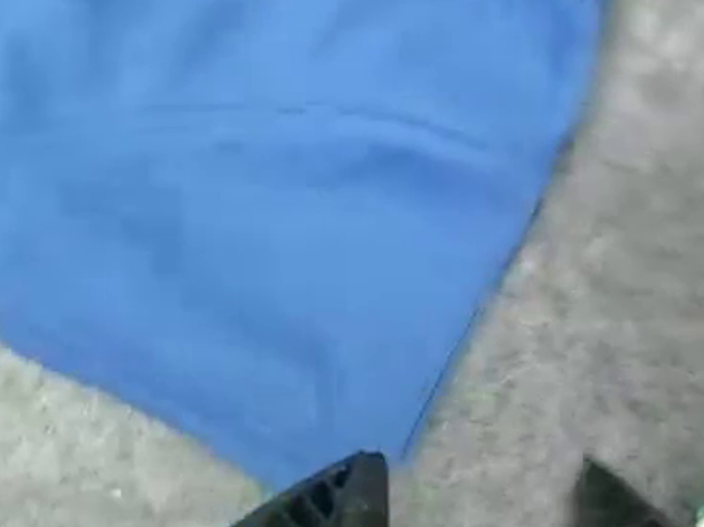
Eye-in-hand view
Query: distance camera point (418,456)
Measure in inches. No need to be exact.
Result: 9 in.
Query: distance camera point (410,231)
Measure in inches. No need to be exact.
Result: 9 in.
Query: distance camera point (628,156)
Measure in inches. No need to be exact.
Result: 8 in.
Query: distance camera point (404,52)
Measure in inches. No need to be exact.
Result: 8 in.
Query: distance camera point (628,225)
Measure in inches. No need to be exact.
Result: 9 in.
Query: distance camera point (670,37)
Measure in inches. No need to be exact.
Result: 8 in.
